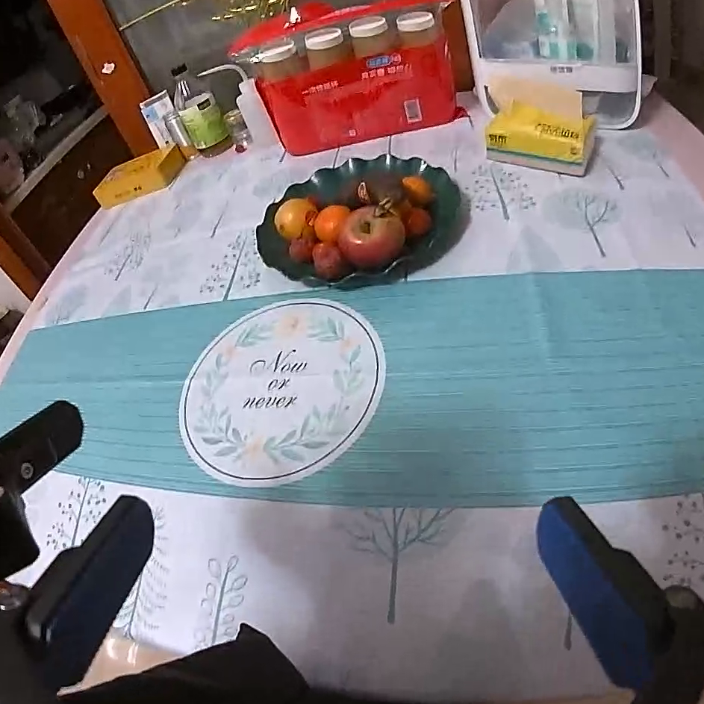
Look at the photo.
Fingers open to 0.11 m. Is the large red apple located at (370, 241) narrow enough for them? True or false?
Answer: true
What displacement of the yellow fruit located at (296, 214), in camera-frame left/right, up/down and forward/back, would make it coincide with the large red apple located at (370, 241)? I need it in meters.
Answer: right 0.079 m; down 0.052 m; back 0.070 m
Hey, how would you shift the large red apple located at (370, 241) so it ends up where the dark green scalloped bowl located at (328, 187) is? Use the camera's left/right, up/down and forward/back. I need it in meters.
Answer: left 0.046 m; up 0.118 m; forward 0.153 m
